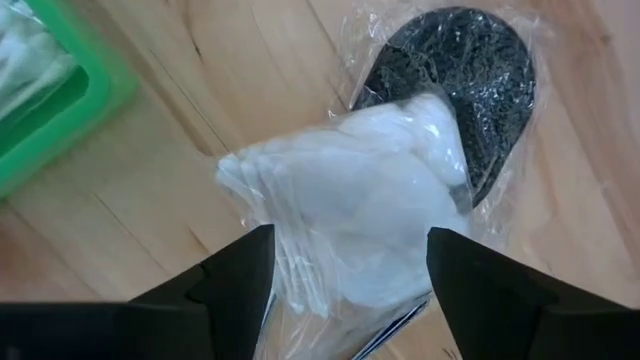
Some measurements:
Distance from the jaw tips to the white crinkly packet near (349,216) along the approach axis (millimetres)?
6 mm
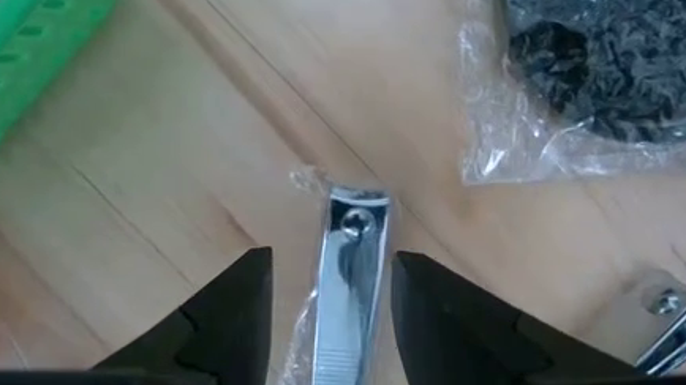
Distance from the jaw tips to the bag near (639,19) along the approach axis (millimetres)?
28 mm
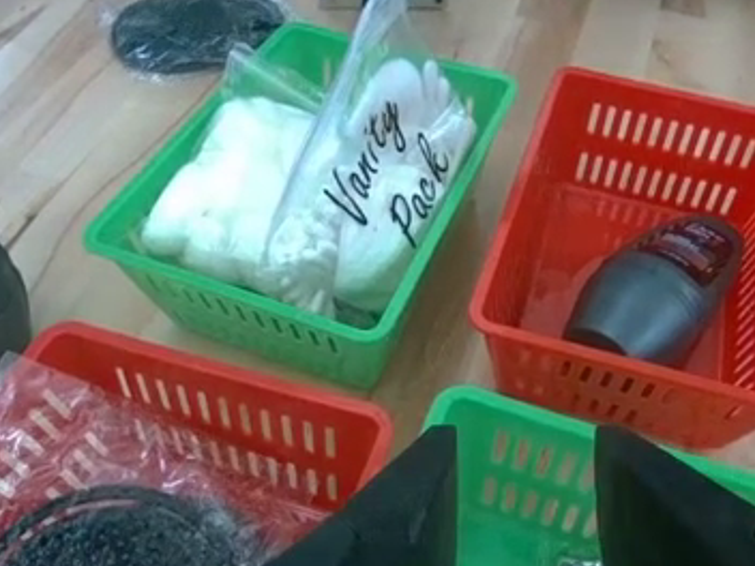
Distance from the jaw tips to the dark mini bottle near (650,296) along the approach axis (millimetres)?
144 mm
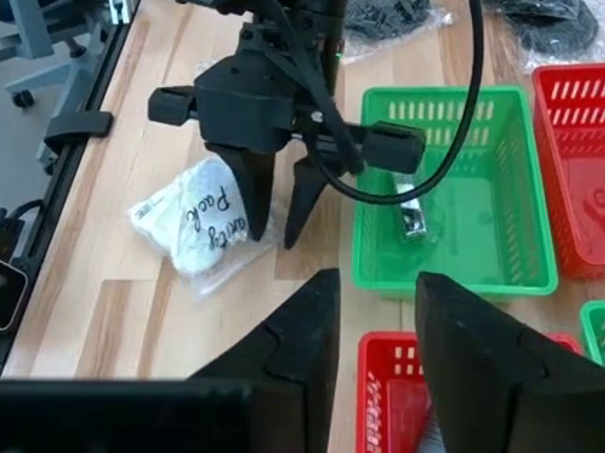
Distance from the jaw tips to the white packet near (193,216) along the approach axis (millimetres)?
216 mm
